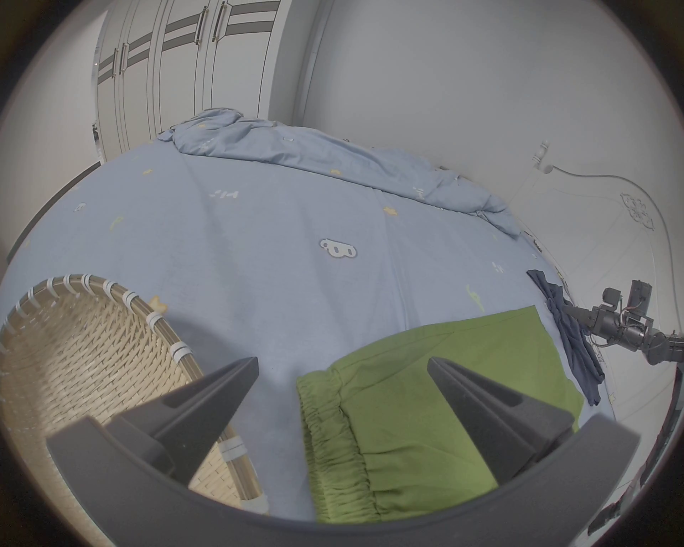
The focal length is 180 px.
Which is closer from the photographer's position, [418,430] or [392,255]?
[418,430]

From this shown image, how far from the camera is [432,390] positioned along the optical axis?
14.9 cm

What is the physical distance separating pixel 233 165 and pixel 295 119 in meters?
1.106

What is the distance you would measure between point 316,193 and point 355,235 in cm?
13.7

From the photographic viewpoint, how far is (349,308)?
0.624 feet

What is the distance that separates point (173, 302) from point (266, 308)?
0.307ft

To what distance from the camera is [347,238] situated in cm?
26.8

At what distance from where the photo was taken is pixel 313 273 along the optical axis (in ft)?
0.682

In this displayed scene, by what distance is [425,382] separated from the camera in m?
0.153

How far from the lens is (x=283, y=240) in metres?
0.231

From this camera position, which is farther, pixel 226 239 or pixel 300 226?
pixel 300 226

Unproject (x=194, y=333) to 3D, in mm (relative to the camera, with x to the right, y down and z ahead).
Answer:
(-126, 51, 127)

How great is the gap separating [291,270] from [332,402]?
0.454 ft

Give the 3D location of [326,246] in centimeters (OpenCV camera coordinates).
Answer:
(-2.2, -3.6, 24.4)

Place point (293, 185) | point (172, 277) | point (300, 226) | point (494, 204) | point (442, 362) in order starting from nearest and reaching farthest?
point (442, 362) < point (172, 277) < point (300, 226) < point (293, 185) < point (494, 204)

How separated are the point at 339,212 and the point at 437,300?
0.692 feet

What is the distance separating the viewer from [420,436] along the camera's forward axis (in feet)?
0.386

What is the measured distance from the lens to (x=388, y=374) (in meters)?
0.147

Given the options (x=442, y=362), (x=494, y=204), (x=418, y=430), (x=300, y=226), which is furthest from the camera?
(x=494, y=204)

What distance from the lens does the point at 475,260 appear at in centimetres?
34.8

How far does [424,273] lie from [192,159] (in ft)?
1.936

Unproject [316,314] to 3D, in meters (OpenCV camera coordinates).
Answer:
(-0.025, 0.039, 0.176)

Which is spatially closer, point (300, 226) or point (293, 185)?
point (300, 226)
